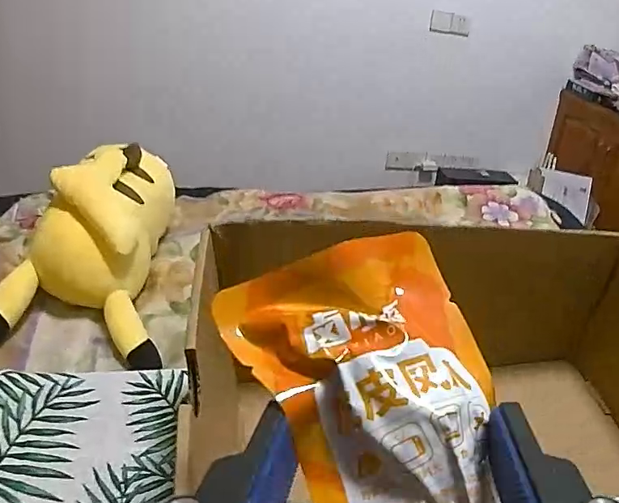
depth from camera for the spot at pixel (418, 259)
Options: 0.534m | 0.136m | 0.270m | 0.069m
0.136m
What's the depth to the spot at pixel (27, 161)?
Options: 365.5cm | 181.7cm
181.7cm
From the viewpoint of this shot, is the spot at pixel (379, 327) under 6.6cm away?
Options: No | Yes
No
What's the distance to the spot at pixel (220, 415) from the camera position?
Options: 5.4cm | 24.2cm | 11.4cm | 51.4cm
24.2cm
